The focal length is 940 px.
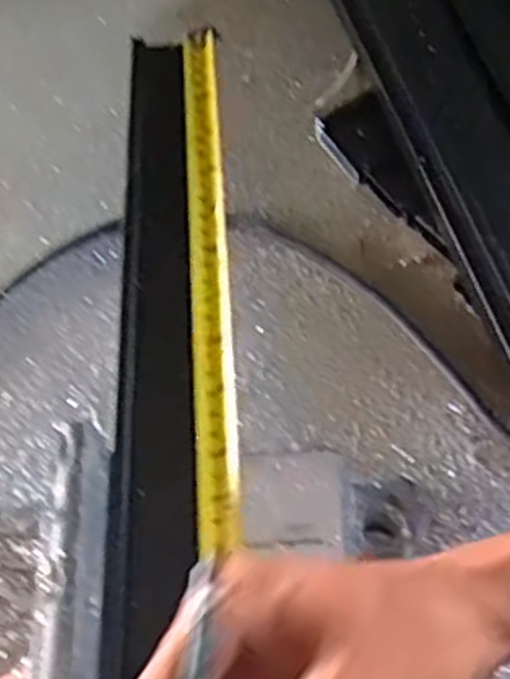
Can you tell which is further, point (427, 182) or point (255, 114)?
point (255, 114)

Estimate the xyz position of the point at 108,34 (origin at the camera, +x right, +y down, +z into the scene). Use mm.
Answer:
(-103, -214, 657)

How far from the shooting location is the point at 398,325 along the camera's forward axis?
0.53 metres

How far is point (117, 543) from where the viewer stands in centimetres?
40.3

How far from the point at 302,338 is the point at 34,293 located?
164mm

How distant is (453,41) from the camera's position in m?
0.56

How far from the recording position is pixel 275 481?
16.79 inches

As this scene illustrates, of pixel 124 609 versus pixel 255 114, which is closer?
pixel 124 609

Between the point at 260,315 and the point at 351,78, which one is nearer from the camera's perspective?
the point at 260,315

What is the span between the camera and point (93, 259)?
57.9cm

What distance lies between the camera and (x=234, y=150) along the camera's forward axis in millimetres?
599

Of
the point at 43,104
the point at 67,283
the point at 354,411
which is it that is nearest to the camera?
the point at 354,411

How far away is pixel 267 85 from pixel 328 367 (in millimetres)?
214

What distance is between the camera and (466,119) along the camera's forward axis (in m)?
0.54

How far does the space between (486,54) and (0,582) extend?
40.4 centimetres

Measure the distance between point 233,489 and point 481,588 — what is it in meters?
0.14

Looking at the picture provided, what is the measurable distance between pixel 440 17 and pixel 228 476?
0.33m

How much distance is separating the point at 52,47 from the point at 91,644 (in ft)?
1.43

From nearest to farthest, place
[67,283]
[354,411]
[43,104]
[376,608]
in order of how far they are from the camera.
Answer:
[376,608], [354,411], [67,283], [43,104]

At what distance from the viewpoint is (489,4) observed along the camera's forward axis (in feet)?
1.88

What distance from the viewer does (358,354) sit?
53.1cm

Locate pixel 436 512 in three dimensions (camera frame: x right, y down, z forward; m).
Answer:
(0.094, 0.090, 0.485)

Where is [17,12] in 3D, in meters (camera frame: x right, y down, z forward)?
(-0.170, -0.235, 0.675)
